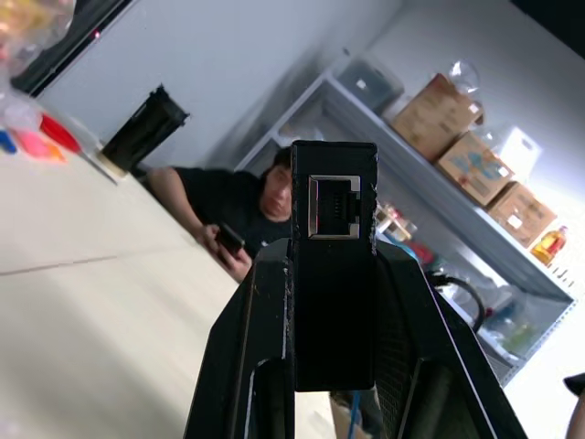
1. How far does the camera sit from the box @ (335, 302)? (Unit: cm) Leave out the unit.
8.4
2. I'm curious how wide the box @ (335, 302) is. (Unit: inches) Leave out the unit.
0.8
